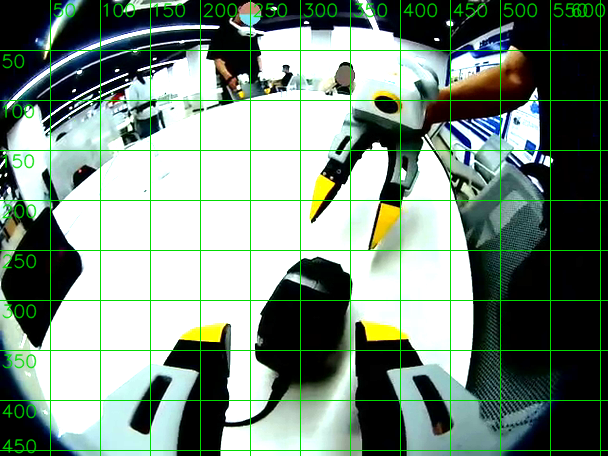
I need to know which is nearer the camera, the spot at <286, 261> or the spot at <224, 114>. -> The spot at <286, 261>.
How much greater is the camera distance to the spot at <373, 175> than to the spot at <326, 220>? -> Approximately 10.1 centimetres.
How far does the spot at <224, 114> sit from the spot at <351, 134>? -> Approximately 93.0 centimetres.
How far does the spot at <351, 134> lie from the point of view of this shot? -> Approximately 18.9 centimetres.
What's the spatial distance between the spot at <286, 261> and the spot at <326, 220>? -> Approximately 8.7 centimetres.
